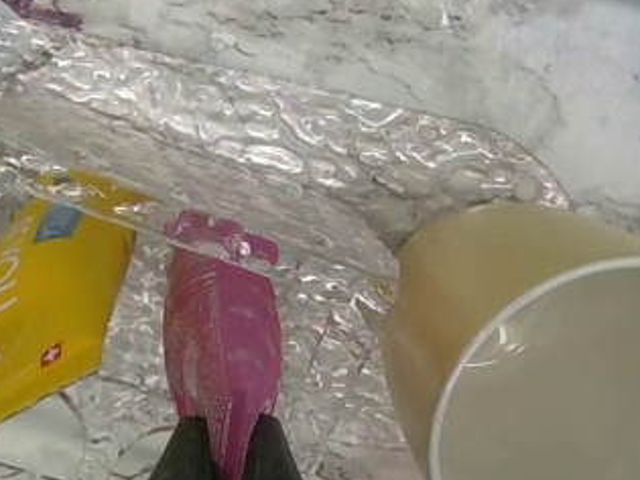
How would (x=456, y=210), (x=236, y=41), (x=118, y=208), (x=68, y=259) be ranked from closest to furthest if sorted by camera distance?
(x=68, y=259) < (x=118, y=208) < (x=236, y=41) < (x=456, y=210)

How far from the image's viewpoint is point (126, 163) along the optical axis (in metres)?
0.189

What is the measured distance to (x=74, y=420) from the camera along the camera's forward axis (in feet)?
0.881

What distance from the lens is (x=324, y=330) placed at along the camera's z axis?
0.272 m

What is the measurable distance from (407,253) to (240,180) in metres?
0.055

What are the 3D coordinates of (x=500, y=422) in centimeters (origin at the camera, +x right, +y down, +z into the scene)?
(5.6, 5.7, 24.7)

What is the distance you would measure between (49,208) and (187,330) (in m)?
0.039

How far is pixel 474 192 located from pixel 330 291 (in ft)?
0.188

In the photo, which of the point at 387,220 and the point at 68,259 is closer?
the point at 68,259

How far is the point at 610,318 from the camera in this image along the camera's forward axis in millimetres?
234

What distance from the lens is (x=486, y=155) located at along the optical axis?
10.46 inches

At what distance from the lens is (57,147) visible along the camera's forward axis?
0.174 metres

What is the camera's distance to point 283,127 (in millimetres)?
254

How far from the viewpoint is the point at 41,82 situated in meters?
0.240

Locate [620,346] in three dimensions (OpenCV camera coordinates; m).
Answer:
(0.085, 0.030, 0.227)

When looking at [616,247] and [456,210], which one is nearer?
[616,247]

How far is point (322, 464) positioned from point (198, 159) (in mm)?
120

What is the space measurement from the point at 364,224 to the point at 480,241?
0.212 ft

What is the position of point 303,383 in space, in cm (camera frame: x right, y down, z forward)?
(-0.6, 5.0, 27.6)

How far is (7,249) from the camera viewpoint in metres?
0.154

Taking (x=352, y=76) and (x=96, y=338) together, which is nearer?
(x=96, y=338)

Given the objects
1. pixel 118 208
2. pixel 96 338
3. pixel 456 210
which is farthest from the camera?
pixel 456 210

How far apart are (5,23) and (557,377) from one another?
200 millimetres
